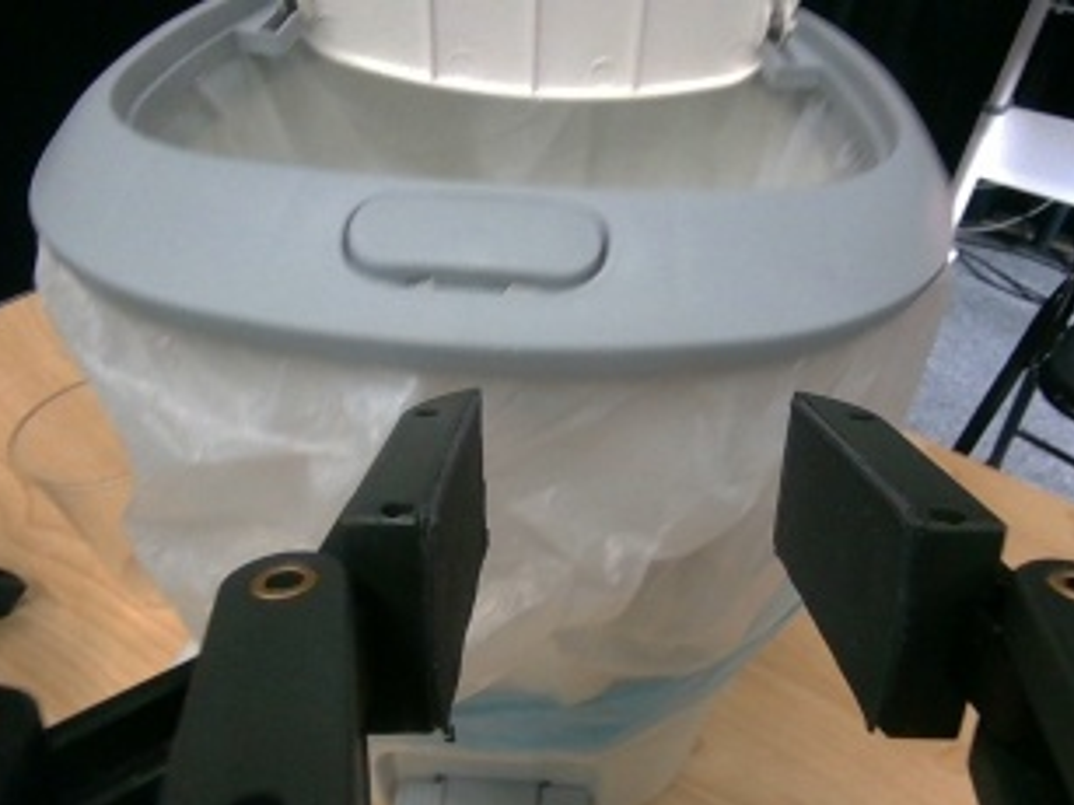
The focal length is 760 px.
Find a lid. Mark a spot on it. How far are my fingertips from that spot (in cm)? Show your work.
Where the fingertips would meet: pixel (618, 463), depth ≈ 11.2 cm
Lid: pixel (516, 47), depth ≈ 23.8 cm
Forward = object depth - fingertip depth = 23.8 - 11.2 = 12.6 cm
Right of the fingertips ≈ -2.2 cm
Down from the fingertips ≈ -12.3 cm
Total distance = √(forward² + right² + down²) = √(12.6² + (-2.2)² + (-12.3)²) = 17.7 cm
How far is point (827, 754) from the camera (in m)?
0.31
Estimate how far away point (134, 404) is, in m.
0.13
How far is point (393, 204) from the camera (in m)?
0.12
